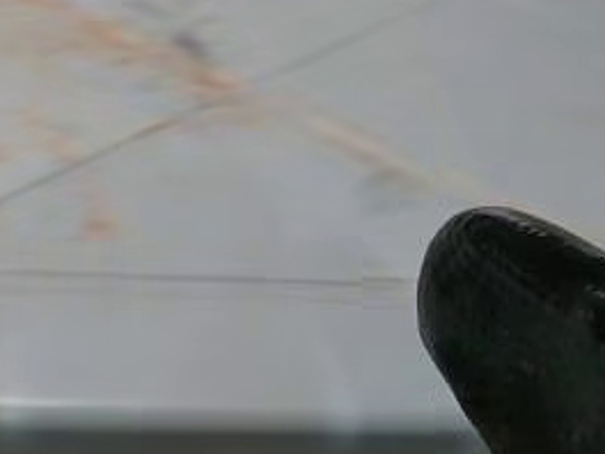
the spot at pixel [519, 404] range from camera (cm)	9
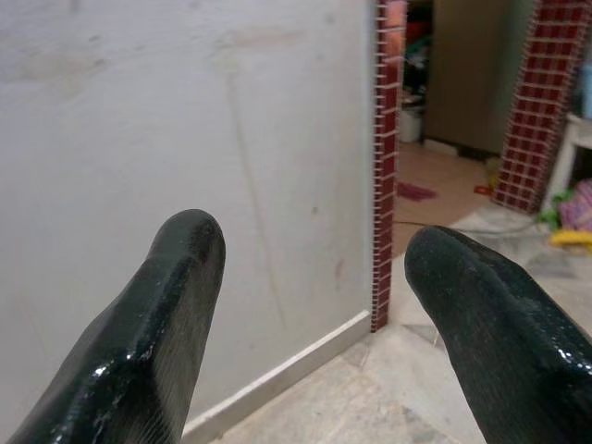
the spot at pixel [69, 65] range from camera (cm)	47
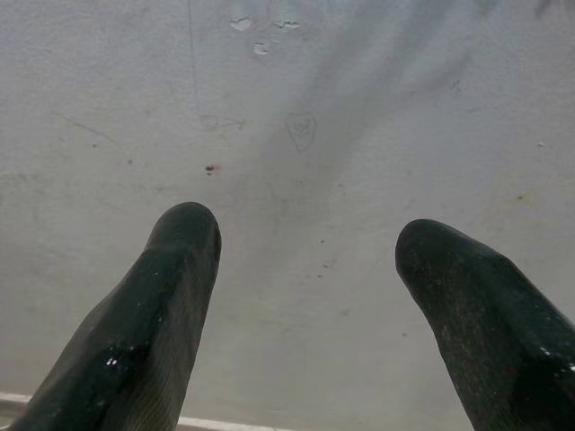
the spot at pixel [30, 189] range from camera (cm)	46
